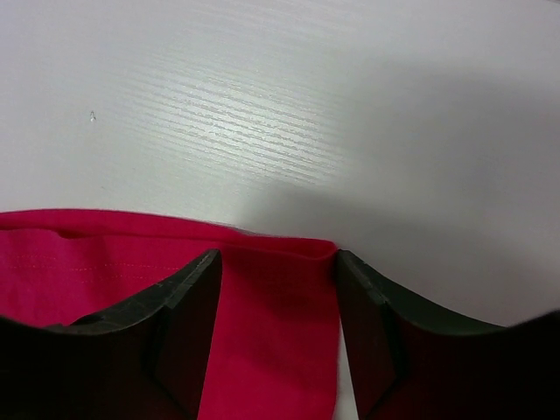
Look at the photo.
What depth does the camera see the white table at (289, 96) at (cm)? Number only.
14.3
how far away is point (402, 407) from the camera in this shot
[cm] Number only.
7.0
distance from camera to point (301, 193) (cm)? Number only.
14.9
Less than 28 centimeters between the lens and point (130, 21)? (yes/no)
yes
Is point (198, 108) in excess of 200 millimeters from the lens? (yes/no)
no
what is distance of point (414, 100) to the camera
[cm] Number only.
13.4
